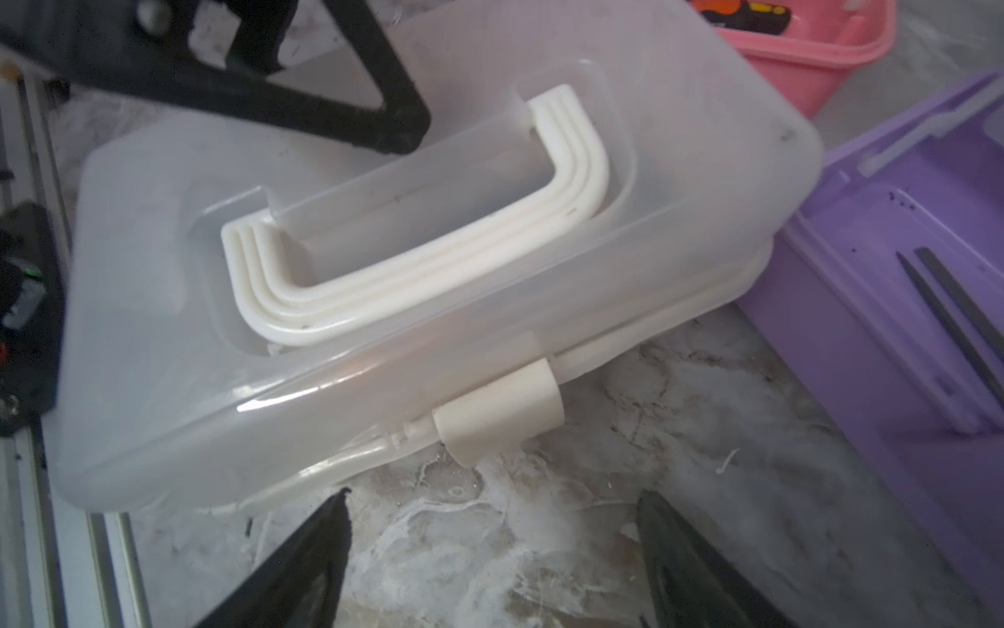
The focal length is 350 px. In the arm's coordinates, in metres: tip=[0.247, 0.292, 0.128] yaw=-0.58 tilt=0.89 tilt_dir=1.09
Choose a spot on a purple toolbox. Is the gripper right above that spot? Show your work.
Purple toolbox: at (911, 186)
Where the gripper would land: (521, 497)
Gap right in the image ≈ 0.264 m
Gap up in the image ≈ 0.175 m
Image right, in the arm's axes = (cos(yaw), sin(yaw)) = (cos(-0.58), sin(-0.58)) = (0.836, -0.548)
Image up, in the arm's axes = (-sin(yaw), cos(yaw)) = (0.548, 0.836)
Move = gap right × image right + gap up × image up = 0.264 × (0.836, -0.548) + 0.175 × (0.548, 0.836) = (0.317, 0.002) m
Target = tip + move = (0.247, 0.292) + (0.317, 0.002) = (0.564, 0.294) m
Distance to move = √(0.317² + 0.002²) = 0.317 m
Lined up (within 0.02 m)? 0.317 ≥ 0.02, so no
